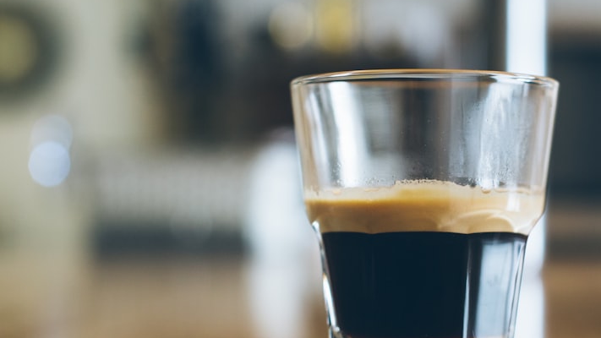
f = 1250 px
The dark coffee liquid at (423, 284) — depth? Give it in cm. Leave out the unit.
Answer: 33.1
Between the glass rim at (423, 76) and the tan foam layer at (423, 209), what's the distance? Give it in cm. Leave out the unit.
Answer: 3.5
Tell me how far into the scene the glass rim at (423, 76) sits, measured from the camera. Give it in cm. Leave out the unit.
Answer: 32.2
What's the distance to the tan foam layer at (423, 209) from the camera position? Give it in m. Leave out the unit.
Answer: 0.330
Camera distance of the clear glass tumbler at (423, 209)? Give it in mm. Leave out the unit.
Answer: 330
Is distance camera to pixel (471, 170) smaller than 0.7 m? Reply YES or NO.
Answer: YES
